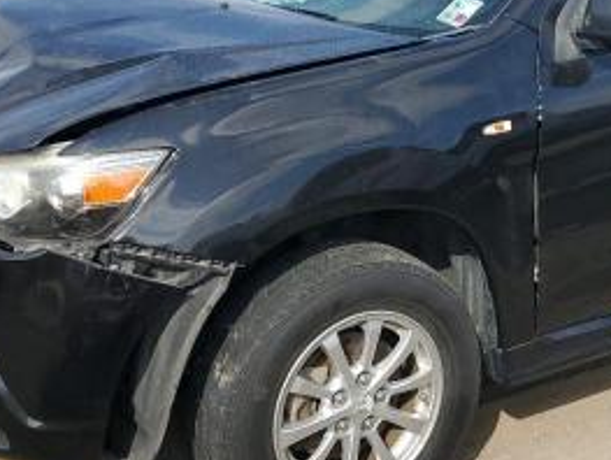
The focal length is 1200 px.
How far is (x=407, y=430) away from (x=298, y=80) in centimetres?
99

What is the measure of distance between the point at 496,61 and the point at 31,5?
1.35 meters

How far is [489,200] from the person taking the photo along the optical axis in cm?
318

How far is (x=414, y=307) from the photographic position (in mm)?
3073

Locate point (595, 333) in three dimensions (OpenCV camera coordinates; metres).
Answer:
(0.86, 0.31, 3.50)

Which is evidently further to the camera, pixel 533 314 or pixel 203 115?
pixel 533 314

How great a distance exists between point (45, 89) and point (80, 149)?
0.31m

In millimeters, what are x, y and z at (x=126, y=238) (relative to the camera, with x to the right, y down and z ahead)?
(-397, 17, 2771)

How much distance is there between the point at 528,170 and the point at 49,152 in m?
1.25

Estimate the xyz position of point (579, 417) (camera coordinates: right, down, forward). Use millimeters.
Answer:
(904, 619, 3916)

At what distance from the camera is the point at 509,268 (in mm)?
3266

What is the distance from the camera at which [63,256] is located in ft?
9.09

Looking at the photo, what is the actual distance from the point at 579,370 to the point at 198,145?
203 centimetres

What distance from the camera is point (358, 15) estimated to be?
3.55 m

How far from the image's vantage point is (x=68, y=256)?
2.77 metres

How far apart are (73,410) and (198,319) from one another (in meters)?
0.35

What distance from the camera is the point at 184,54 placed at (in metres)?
3.03

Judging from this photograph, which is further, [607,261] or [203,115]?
[607,261]

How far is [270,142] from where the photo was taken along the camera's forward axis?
113 inches

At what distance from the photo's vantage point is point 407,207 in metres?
3.06
